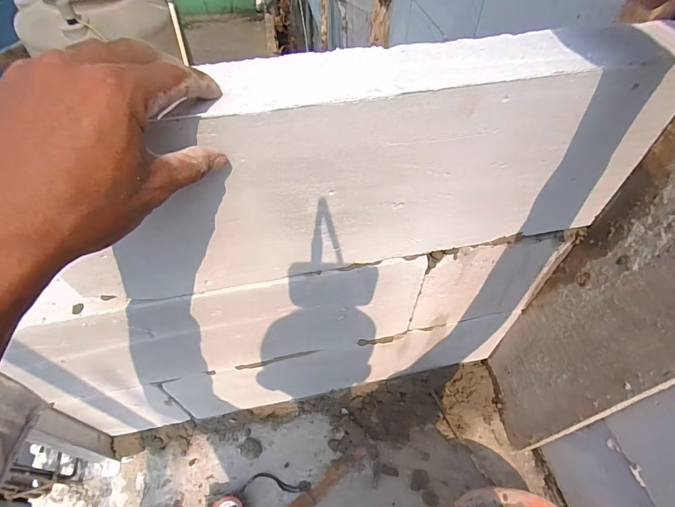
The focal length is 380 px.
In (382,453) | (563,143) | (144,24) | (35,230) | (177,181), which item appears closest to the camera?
(35,230)

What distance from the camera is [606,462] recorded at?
0.515 m

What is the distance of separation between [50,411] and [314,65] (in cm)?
59.5

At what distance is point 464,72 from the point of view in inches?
11.46

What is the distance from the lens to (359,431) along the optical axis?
704 millimetres

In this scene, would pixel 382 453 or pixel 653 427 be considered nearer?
pixel 653 427

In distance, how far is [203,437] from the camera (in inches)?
28.92

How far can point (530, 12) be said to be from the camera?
21.86 inches

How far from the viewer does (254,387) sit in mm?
636

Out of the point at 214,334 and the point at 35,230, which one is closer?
the point at 35,230

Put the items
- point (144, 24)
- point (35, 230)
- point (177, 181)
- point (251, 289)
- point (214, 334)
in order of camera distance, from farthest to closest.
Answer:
point (144, 24) > point (214, 334) > point (251, 289) > point (177, 181) > point (35, 230)

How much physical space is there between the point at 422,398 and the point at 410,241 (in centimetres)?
47.0

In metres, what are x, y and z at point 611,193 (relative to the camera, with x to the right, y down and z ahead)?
(0.309, -0.067, 0.425)

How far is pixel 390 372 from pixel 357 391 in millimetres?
80

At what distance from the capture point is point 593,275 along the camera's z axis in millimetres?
469

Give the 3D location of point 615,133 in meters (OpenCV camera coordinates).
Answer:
(0.257, -0.110, 0.351)

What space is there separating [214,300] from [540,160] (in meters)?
0.368

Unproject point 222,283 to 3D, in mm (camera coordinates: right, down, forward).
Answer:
(-124, 34, 406)

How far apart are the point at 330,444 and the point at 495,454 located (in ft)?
1.048

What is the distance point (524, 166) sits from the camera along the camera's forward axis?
360 mm

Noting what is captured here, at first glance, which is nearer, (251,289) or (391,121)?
(391,121)

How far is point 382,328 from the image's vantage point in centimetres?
56.6

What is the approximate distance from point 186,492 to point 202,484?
0.095 feet
